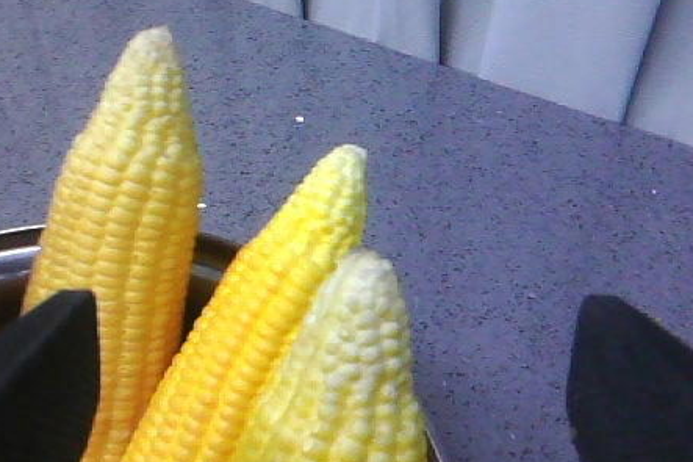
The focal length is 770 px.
**Does the hand's line of travel pass the corn at (118, 238) at a distance of 4 centimeters or less?**
no

**how far ahead along the gripper direction is the corn at (118, 238)
No need to be exact.**
9 centimeters

